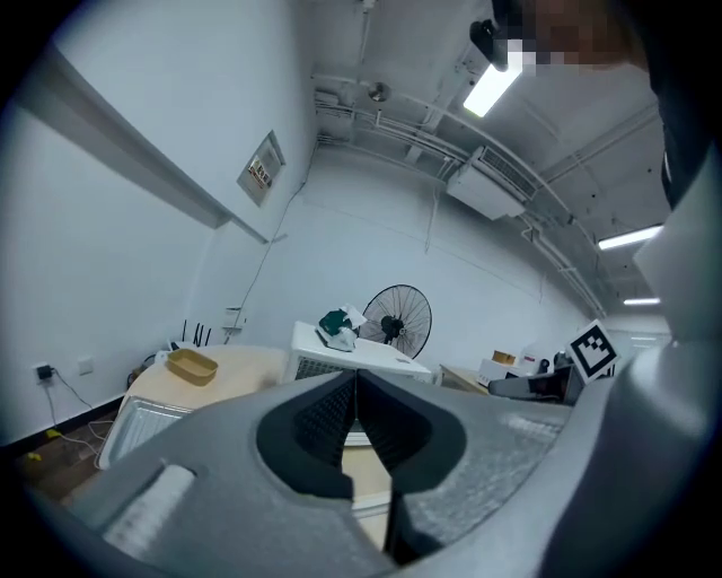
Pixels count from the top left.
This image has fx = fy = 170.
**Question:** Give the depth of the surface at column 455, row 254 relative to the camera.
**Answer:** 6.8 feet

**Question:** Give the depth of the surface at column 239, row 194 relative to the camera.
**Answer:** 3.5 feet

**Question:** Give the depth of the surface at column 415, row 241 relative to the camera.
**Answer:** 6.6 feet

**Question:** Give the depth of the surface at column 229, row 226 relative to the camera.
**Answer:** 3.8 feet

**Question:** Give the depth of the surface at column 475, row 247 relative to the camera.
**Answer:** 6.9 feet

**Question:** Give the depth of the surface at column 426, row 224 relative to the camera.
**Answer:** 6.7 feet

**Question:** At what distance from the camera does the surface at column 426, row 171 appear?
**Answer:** 6.6 feet

